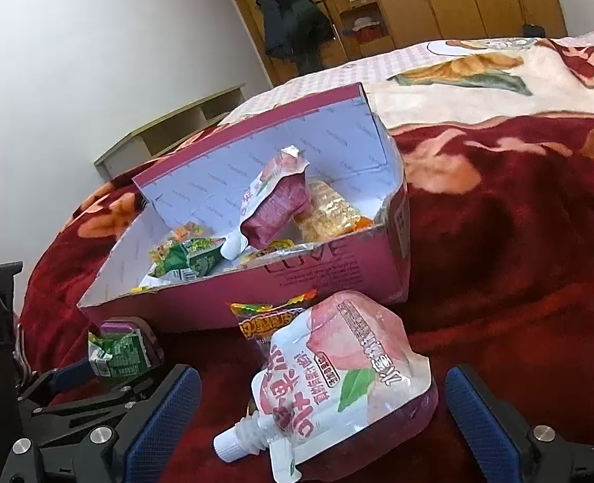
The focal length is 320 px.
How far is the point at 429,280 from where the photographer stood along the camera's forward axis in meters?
0.169

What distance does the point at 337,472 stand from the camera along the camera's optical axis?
99 mm

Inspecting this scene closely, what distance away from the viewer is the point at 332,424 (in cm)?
9.4

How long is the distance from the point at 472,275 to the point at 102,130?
1955 millimetres

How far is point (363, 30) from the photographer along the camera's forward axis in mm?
2509

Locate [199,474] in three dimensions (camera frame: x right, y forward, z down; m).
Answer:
(-0.053, 0.125, 0.115)

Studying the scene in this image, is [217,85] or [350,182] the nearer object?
[350,182]

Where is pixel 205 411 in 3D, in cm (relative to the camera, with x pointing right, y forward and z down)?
(-5.7, 16.6, 9.9)

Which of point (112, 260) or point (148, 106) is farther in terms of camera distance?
point (148, 106)

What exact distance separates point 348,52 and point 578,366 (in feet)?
11.329

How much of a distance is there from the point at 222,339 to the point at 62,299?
0.301m

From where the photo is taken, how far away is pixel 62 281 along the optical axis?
37.5 cm

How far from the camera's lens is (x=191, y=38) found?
7.398 feet

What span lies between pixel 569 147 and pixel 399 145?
185 mm

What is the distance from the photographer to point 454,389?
0.090m

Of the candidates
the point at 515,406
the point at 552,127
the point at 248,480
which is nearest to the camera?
the point at 515,406

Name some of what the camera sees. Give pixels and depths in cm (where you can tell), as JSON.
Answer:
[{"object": "dark coat", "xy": [292, 20], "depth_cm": 265.3}, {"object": "peach drink pouch", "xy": [339, 390], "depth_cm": 10.5}, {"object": "orange snack packet", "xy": [271, 318], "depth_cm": 15.5}, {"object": "white wall", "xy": [62, 56]}, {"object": "dark red floral blanket", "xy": [558, 266], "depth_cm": 11.7}]

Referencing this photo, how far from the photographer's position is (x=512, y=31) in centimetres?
179.4
